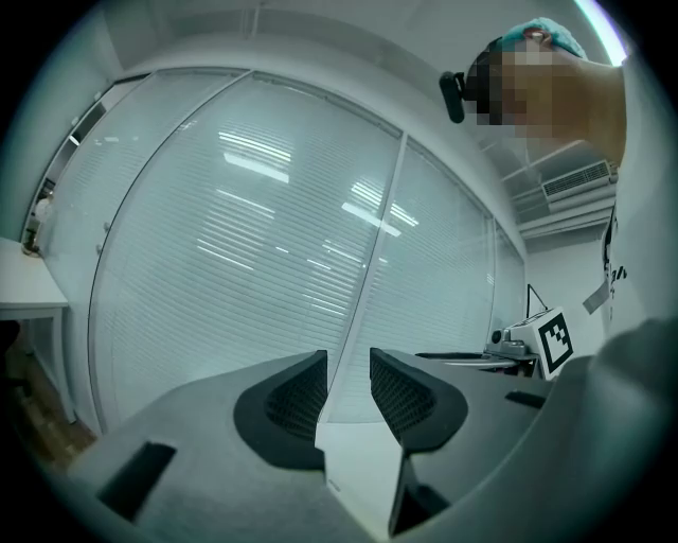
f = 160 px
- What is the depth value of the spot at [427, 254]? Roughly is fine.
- 78 cm
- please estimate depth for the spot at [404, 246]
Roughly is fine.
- 73 cm
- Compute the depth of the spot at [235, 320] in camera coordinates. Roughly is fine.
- 45 cm
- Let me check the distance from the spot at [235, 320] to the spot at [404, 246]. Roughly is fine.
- 75 cm
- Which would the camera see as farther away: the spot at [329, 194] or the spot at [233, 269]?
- the spot at [329, 194]
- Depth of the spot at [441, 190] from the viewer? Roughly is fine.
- 92 cm
